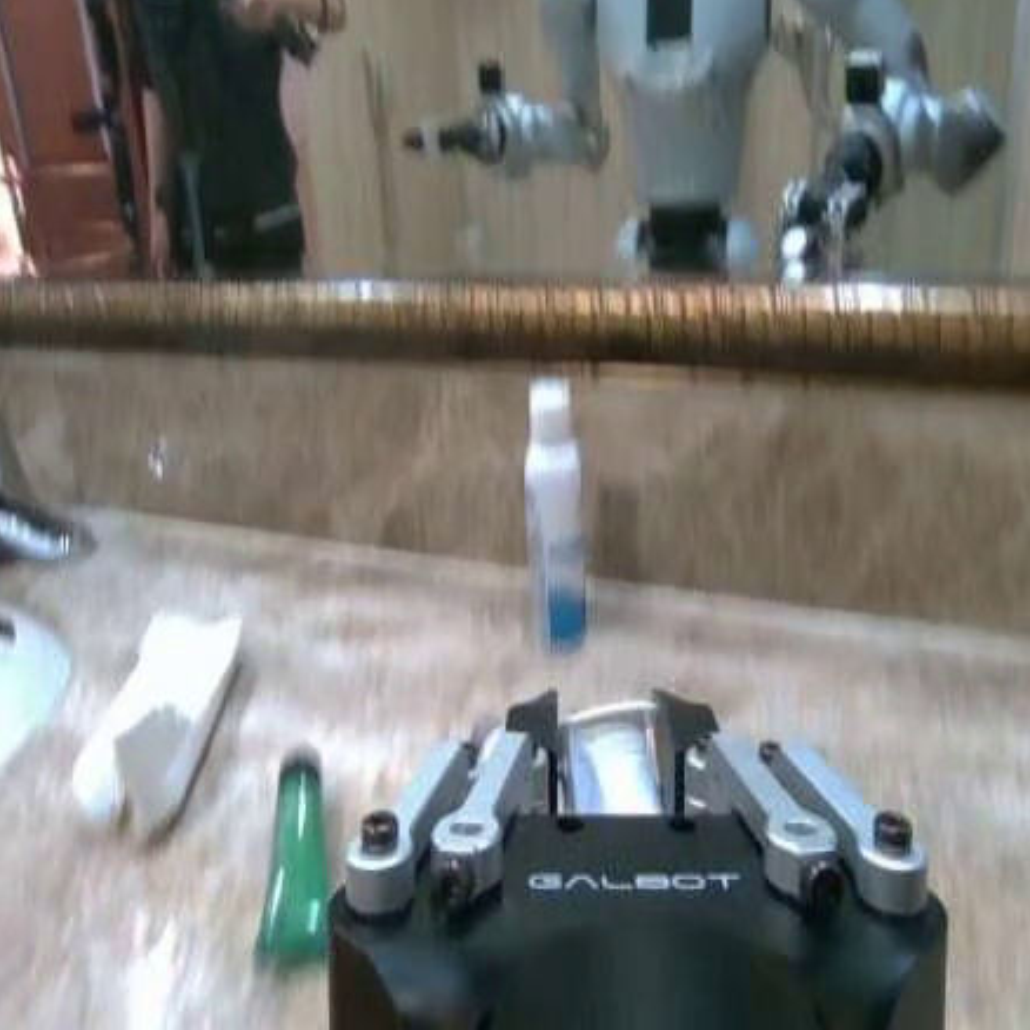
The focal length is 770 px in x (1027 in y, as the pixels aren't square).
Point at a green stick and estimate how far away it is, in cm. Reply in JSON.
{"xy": [295, 854], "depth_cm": 38.2}
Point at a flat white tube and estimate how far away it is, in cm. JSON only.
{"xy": [163, 713], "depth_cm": 42.4}
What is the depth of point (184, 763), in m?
0.439
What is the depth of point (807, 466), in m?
0.522
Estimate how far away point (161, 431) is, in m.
0.718
